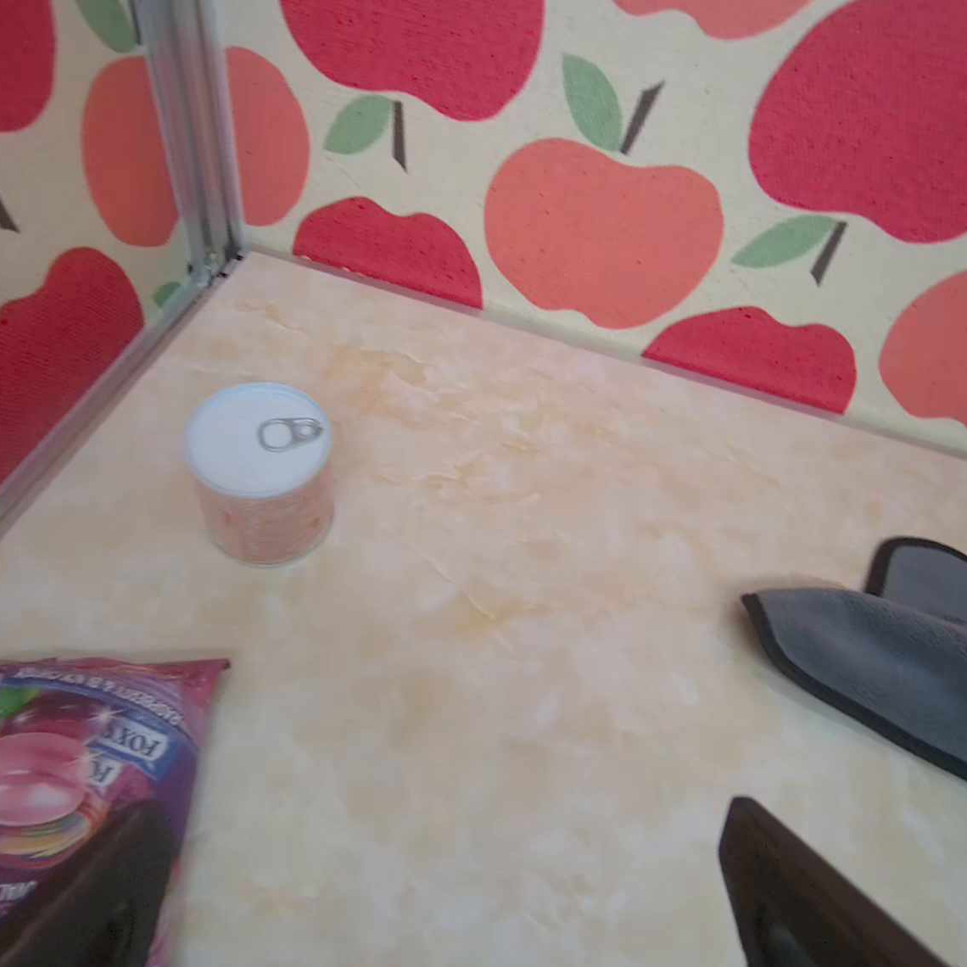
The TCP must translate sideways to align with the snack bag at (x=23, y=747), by 6.7 inches left.
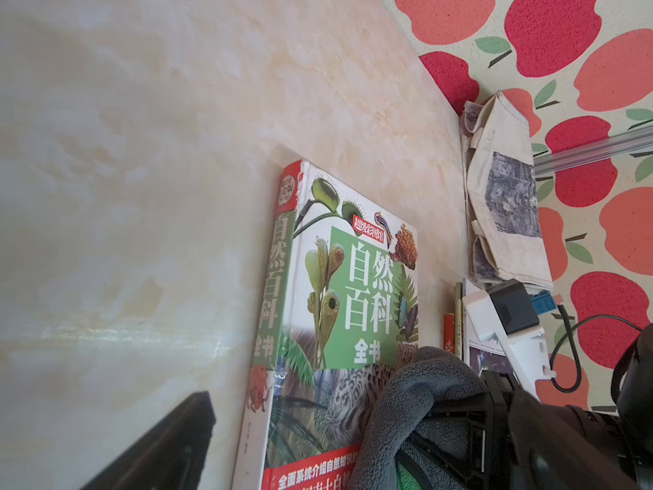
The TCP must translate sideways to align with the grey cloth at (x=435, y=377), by 2.3 inches right.
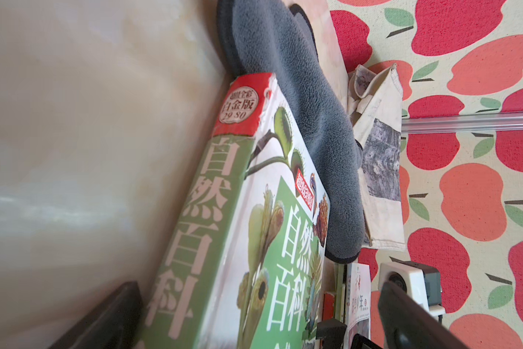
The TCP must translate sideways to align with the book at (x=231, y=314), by 0.4 inches left.
